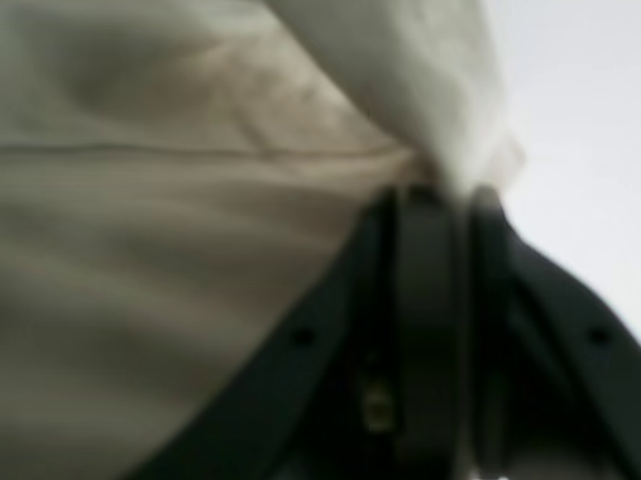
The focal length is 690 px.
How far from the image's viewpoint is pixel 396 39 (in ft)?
0.376

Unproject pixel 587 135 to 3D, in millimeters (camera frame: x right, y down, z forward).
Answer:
(109, -43, 272)

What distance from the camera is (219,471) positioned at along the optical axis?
66 mm

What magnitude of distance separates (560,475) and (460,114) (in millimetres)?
62

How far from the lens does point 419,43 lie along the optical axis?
11.5 centimetres

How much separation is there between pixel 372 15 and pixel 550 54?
6.86 inches

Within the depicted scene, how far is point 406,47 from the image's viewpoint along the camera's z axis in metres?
0.115

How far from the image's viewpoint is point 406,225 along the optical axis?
0.100 m

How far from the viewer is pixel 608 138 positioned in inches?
10.80

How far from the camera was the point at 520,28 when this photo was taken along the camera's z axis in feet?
0.854

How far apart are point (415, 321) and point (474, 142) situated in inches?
1.59

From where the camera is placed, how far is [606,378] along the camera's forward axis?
0.071 metres

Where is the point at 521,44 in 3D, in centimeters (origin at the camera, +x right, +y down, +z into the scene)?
(7.8, -7.5, 26.1)

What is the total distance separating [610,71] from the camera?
0.893 feet

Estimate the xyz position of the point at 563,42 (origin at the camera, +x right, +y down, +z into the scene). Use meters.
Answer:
(0.096, -0.079, 0.266)
